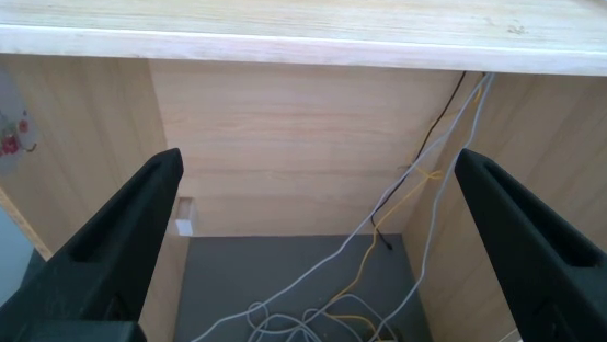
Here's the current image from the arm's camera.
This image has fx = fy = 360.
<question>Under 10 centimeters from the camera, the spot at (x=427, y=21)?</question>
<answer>No</answer>
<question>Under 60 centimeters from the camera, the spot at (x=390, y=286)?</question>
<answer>No</answer>
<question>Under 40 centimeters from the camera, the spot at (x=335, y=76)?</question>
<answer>No</answer>
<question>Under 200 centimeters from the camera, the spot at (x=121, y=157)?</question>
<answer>Yes</answer>
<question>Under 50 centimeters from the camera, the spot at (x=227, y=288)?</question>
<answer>No</answer>
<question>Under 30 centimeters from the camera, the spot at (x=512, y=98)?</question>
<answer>No</answer>
